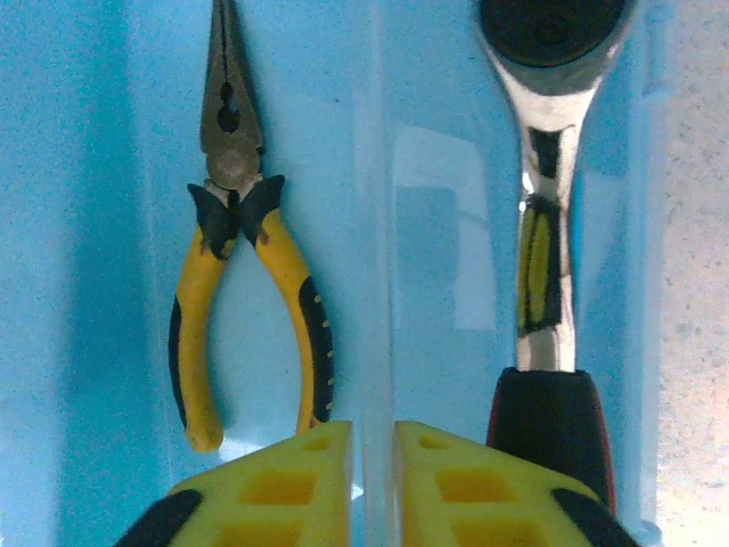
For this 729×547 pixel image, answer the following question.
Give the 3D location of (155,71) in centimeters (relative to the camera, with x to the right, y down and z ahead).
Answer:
(-7.7, -7.5, 16.1)

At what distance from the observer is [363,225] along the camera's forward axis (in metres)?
0.164

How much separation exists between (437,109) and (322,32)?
1.95 inches

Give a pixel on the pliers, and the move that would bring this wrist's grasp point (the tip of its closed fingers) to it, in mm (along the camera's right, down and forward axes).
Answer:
(234, 162), offset (-48, -75, 64)

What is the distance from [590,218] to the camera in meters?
0.163

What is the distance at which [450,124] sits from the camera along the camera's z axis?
160 millimetres

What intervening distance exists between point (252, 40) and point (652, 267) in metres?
0.168

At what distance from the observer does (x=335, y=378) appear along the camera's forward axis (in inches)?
6.67

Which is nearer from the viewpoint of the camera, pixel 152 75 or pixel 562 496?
pixel 562 496

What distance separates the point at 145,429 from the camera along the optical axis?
168 millimetres

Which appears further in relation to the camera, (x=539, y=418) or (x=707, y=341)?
(x=707, y=341)

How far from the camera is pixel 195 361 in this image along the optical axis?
166 millimetres

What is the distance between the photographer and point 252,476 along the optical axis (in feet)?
0.227

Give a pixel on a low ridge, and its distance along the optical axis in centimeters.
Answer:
(376, 228), 16.4 centimeters

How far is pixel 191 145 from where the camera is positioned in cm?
16.3

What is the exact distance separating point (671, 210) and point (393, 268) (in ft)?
0.341

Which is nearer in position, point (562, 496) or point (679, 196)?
point (562, 496)

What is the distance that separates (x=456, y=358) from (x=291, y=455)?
105 millimetres

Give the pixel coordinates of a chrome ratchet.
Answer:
[546, 228]

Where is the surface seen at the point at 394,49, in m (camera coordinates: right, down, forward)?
(0.010, -0.081, 0.158)
